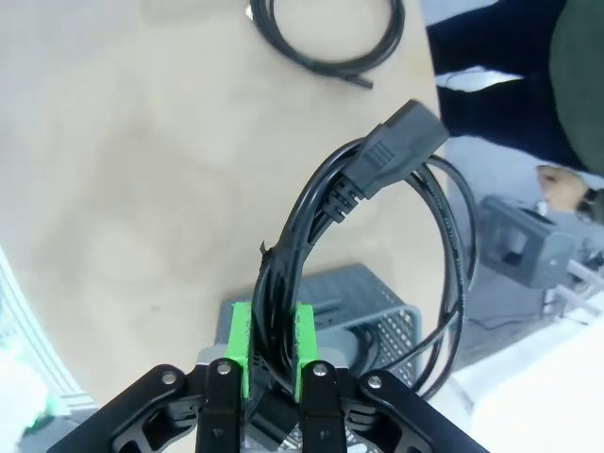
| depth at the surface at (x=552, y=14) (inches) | 14.2 |
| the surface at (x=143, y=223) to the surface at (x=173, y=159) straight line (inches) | 3.2 |
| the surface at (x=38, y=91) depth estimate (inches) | 11.3 |
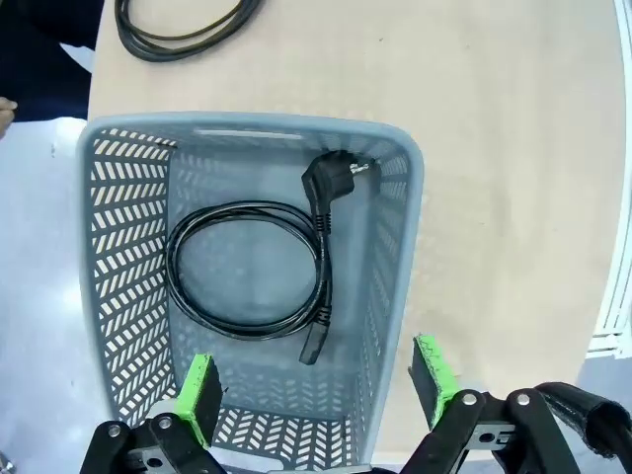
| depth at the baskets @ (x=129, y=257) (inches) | 10.8 |
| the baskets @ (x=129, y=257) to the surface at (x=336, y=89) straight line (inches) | 9.1 |
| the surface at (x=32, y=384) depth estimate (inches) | 55.5 |
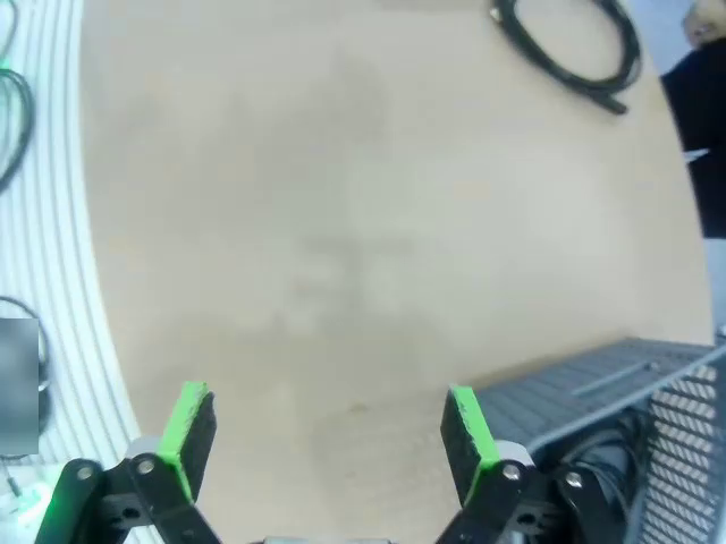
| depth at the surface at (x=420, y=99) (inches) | 12.5 |
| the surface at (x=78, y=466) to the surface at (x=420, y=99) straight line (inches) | 13.0 |
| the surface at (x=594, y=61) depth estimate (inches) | 13.0 |
